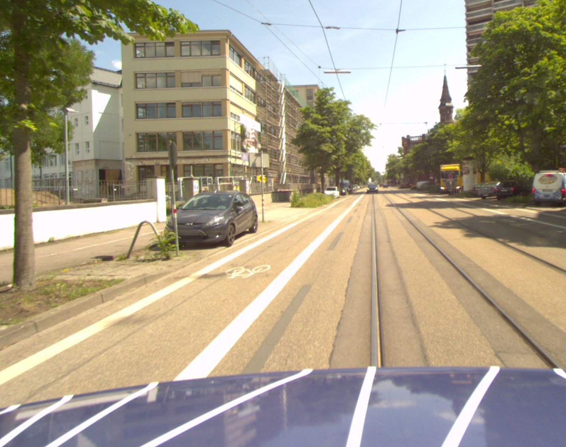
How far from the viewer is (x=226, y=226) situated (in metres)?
10.3

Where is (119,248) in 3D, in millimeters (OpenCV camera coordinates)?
(-4254, 616, 11494)

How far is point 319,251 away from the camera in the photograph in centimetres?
925

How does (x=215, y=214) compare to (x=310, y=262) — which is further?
(x=215, y=214)

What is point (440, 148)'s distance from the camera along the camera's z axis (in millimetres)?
54280

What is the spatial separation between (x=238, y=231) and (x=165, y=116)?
45.1m

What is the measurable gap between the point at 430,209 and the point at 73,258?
56.3 ft

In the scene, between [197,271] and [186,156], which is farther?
[186,156]

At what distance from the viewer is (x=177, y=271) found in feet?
28.0

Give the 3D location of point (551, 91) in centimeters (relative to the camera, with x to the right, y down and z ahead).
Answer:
(1550, -755, 1753)

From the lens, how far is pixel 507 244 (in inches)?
331

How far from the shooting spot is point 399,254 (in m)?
8.32

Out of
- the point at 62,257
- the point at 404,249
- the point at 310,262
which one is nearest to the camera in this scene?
the point at 310,262

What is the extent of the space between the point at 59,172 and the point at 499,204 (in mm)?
76922

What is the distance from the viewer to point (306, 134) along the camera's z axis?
36013 mm

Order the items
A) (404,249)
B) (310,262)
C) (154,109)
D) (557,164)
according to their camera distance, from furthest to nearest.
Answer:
(154,109) → (557,164) → (404,249) → (310,262)

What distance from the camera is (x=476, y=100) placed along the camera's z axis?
23.0 metres

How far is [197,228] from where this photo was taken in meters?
9.96

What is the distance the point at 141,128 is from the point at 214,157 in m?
9.85

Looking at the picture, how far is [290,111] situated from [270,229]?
69.5 metres

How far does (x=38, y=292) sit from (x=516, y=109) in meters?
27.1

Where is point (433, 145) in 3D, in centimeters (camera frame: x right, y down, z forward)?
(2297, -1181, 5118)

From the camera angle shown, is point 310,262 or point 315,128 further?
point 315,128
